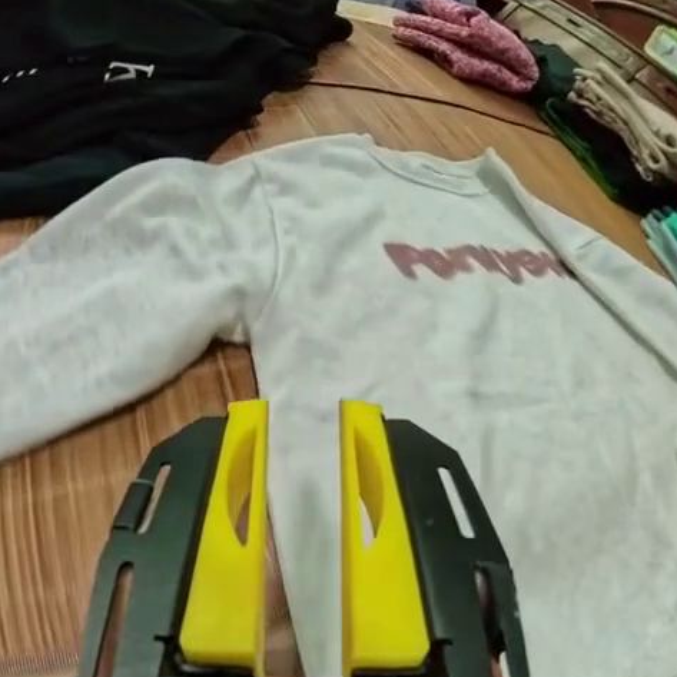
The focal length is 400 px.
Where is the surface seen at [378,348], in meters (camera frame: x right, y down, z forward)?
(0.045, 0.010, 0.452)

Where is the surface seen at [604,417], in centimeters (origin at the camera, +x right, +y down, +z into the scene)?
(37.2, 9.3, 49.1)

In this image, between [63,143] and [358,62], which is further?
[358,62]

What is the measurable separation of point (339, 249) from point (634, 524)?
53.7 cm

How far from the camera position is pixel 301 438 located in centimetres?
36.3

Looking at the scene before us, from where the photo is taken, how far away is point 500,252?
634 mm

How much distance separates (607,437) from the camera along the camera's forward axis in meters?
0.47

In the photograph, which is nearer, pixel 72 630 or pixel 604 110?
pixel 72 630

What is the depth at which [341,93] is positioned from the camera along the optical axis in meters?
0.85

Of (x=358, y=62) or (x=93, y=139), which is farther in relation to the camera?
(x=358, y=62)

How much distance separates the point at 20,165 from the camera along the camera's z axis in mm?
445

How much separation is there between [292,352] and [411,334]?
5.78 inches

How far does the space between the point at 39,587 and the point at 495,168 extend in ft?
2.99

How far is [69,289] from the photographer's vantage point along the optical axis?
384 mm

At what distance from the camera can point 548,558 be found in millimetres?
362

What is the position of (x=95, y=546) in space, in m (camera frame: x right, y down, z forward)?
(-0.204, 0.166, 0.267)

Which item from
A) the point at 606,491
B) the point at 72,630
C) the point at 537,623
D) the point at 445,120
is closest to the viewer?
the point at 72,630

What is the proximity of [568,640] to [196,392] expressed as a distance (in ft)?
1.58

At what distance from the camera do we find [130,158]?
0.50 m

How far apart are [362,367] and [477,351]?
0.518 ft

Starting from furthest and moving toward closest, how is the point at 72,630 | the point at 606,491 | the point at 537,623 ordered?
the point at 606,491, the point at 537,623, the point at 72,630

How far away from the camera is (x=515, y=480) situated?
393 mm

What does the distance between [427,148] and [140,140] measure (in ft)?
1.79
